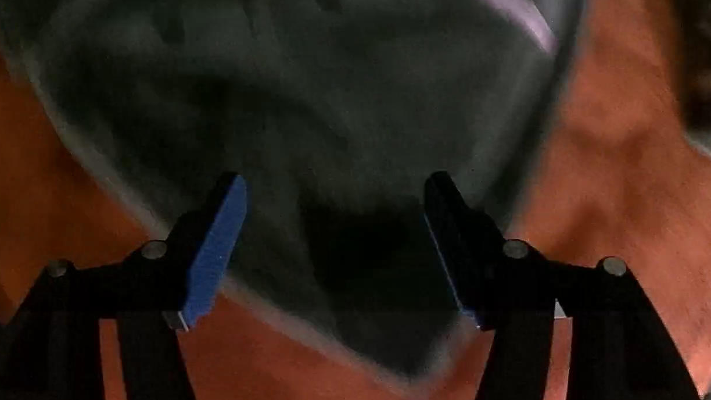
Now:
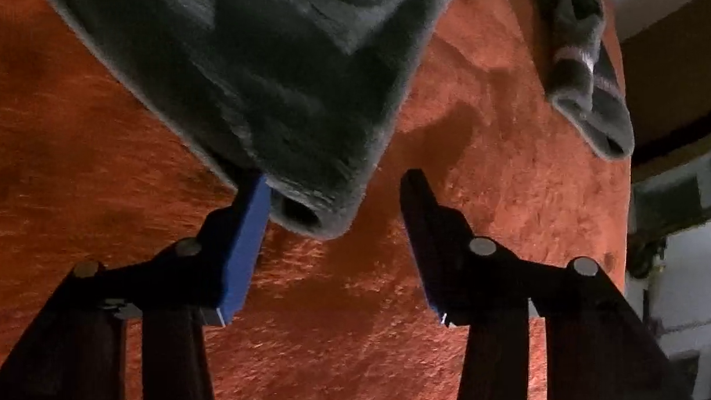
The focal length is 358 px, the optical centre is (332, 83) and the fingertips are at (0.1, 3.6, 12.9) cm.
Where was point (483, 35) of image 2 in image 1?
[615, 86]
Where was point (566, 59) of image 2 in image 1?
[709, 96]
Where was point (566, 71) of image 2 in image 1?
[709, 112]
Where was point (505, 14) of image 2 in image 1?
[638, 37]
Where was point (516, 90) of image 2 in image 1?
[652, 149]
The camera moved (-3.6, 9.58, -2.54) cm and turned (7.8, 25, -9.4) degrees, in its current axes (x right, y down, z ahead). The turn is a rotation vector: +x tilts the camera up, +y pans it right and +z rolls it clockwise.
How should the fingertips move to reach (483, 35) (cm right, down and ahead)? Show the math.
In image 1: (615, 86)
Lens distortion: too large to triangulate
Depth ≈ 25.7 cm
Right of the camera ≈ 11.6 cm
Down from the camera ≈ -3.7 cm
From the fingertips = (right, down, depth) - fingertips = (11.6, -3.7, 25.7) - (0.1, 3.6, 12.9) = (11.5, -7.3, 12.8) cm
Would closing now pinch that exact spot? no
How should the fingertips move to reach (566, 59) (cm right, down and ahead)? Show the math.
In image 1: (709, 96)
Lens distortion: too large to triangulate
Depth ≈ 27.5 cm
Right of the camera ≈ 21.3 cm
Down from the camera ≈ -2.2 cm
From the fingertips = (right, down, depth) - fingertips = (21.3, -2.2, 27.5) - (0.1, 3.6, 12.9) = (21.2, -5.8, 14.6) cm
Would closing now pinch that exact spot? no
